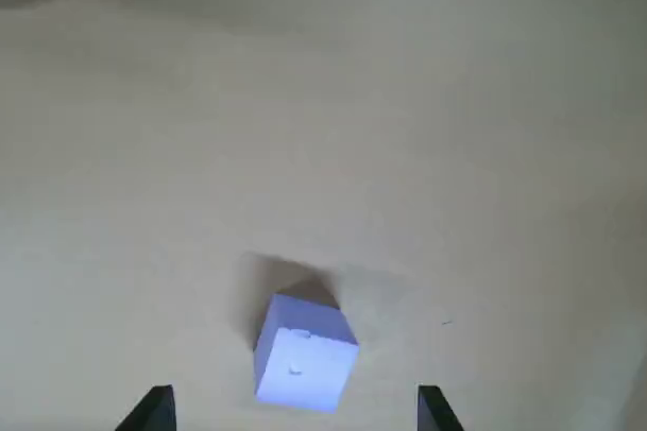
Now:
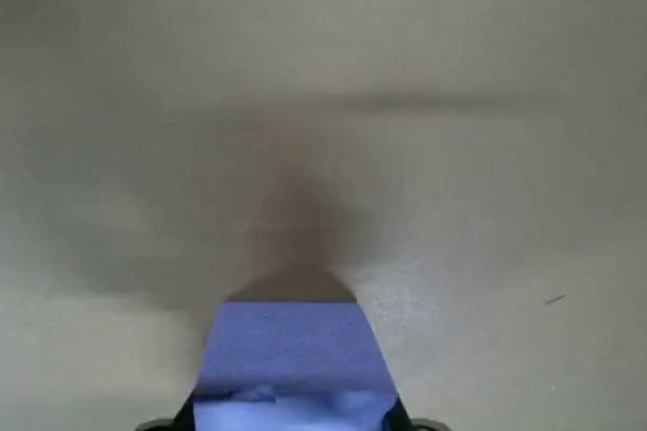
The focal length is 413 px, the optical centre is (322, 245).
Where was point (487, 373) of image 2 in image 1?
[408, 358]
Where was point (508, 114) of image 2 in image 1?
[432, 227]
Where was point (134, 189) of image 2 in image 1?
[248, 237]
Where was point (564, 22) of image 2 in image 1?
[462, 190]
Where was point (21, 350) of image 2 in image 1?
[170, 310]
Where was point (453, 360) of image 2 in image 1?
[390, 348]
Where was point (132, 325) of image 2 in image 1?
[229, 305]
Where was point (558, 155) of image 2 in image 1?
[455, 249]
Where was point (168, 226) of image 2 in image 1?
[260, 257]
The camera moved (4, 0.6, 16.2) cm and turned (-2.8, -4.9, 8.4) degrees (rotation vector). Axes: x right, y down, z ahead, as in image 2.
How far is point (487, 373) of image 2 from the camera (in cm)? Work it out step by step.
In image 1: (408, 358)
Lens distortion: small
With the camera's turn undone = (408, 358) rotated by (2.8, 4.9, -8.4) degrees = (459, 323)
Shift in y = 323 - 373 = -50 px
Pixels from centre = 323 - 245 = 78 px
Depth = (focal length * move down - pixels from centre * move ahead) / shift = (413 * 0.6 - 78 * 16.2) / (-50) = (247.8 - 1263.6) / (-50) = -1015.8 / (-50) = 20.3 cm
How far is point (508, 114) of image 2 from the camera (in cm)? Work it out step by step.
In image 1: (432, 227)
Lens distortion: small
With the camera's turn undone = (432, 227) rotated by (2.8, 4.9, -8.4) degrees = (466, 187)
Shift in y = 187 - 114 = 73 px
Pixels from centre = 187 - 245 = -58 px
Depth = (focal length * move down - pixels from centre * move ahead) / shift = (413 * 0.6 - (-58) * 16.2) / 73 = (247.8 - (-939.6)) / 73 = 1187.4 / 73 = 16.3 cm
